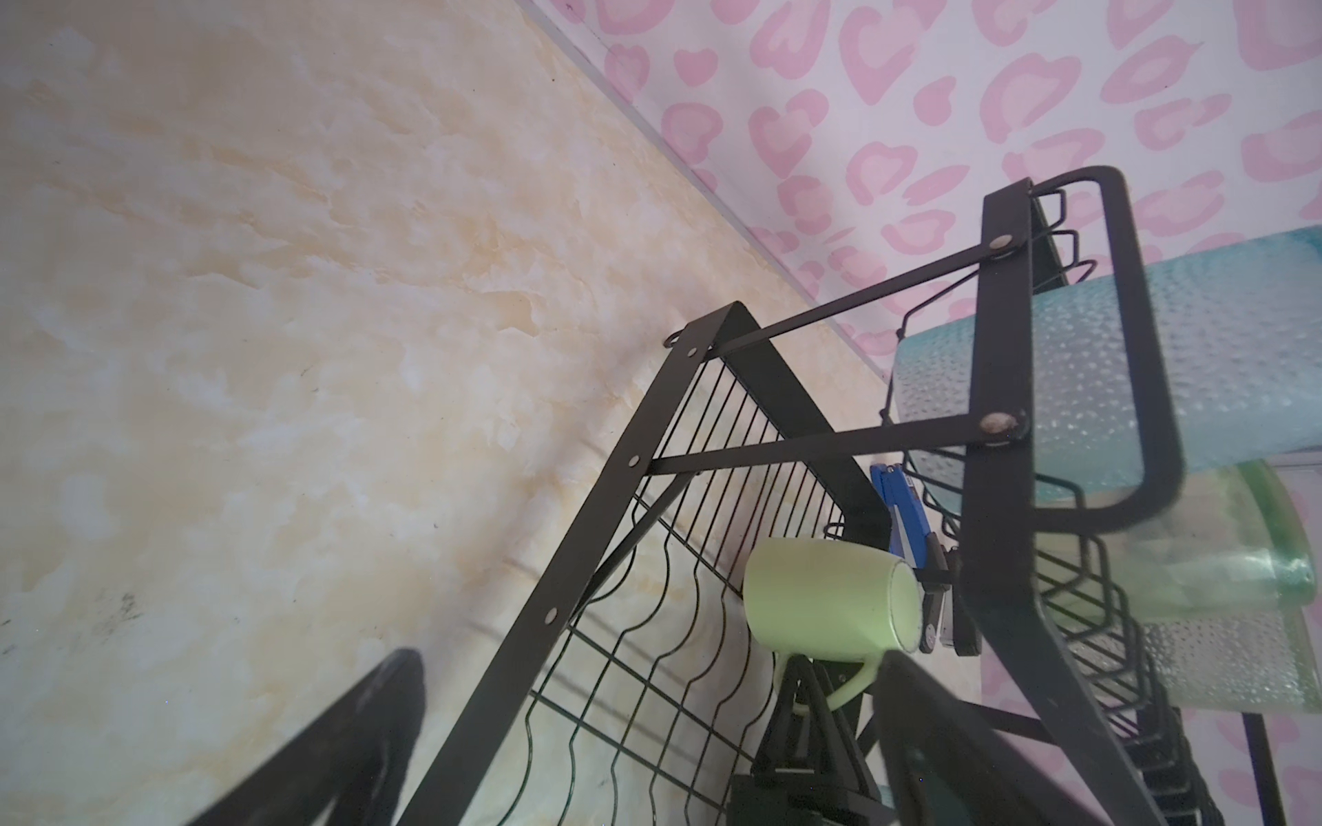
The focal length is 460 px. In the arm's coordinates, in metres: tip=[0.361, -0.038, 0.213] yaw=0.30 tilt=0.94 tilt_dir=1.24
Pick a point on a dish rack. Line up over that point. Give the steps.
Dish rack: pixel (613, 718)
Where the gripper would land: (398, 593)
Error right in the image ≈ 0.139 m
Error up in the image ≈ -0.084 m
Image right, in the arm's axes = (cos(yaw), sin(yaw)) = (cos(0.30), sin(0.30)) = (0.955, 0.296)
Image up, in the arm's axes = (-sin(yaw), cos(yaw)) = (-0.296, 0.955)
Move = error right · image right + error up · image up = 0.139 · (0.955, 0.296) + (-0.084) · (-0.296, 0.955) = (0.158, -0.039) m
New position = tip + move = (0.361, -0.038) + (0.158, -0.039) = (0.519, -0.077) m
Length of the move = √(0.158² + (-0.039)²) = 0.163 m
Lined up before moving (within 0.02 m)? 0.163 ≥ 0.02, so no
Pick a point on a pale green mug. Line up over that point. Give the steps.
Pale green mug: pixel (833, 597)
Where the gripper would land: (398, 593)
Error right in the image ≈ 0.249 m
Error up in the image ≈ -0.013 m
Image right, in the arm's axes = (cos(yaw), sin(yaw)) = (cos(0.30), sin(0.30)) = (0.955, 0.296)
Image up, in the arm's axes = (-sin(yaw), cos(yaw)) = (-0.296, 0.955)
Move = error right · image right + error up · image up = 0.249 · (0.955, 0.296) + (-0.013) · (-0.296, 0.955) = (0.242, 0.061) m
New position = tip + move = (0.361, -0.038) + (0.242, 0.061) = (0.603, 0.023) m
Length of the move = √(0.242² + 0.061²) = 0.250 m
Lined up before moving (within 0.02 m)? 0.250 ≥ 0.02, so no
